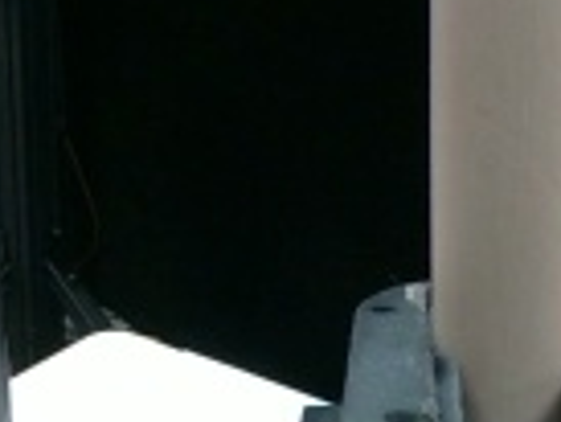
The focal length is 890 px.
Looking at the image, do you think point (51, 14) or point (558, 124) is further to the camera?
point (51, 14)

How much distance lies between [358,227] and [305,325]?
0.195m

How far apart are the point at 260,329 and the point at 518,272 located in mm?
1351

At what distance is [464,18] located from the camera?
0.075m

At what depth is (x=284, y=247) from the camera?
1.351m

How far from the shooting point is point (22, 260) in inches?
58.93

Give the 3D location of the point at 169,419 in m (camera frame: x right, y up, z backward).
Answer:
(-0.070, -0.136, -0.586)

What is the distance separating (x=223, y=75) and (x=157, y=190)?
22.9 centimetres

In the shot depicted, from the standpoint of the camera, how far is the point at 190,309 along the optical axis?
58.36 inches

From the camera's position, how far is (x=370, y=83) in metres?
1.208

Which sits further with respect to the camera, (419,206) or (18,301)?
(18,301)

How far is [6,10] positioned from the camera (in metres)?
1.357

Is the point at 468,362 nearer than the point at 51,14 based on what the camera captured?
Yes

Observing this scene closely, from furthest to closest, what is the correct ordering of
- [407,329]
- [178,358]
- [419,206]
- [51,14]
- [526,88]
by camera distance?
[51,14] > [419,206] > [178,358] > [407,329] > [526,88]

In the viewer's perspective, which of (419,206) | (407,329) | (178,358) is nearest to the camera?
(407,329)

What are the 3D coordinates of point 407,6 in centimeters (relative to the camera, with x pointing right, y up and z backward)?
(16.6, 26.0, -115.4)

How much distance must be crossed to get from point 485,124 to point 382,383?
0.087ft

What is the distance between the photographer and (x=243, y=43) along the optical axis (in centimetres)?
128.8

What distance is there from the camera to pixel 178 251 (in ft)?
4.782

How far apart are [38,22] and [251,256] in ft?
1.482

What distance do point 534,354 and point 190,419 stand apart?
1.714 feet

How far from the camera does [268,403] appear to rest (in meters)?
0.610

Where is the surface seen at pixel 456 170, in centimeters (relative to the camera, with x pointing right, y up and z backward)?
(1.6, 0.4, -8.1)
